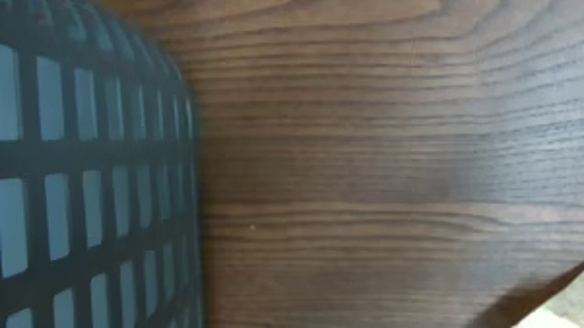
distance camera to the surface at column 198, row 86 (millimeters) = 396
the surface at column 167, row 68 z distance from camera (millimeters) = 332
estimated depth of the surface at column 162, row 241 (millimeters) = 299
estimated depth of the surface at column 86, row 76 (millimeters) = 228
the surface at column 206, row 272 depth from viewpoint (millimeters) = 401
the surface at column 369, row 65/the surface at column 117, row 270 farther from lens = surface at column 369, row 65
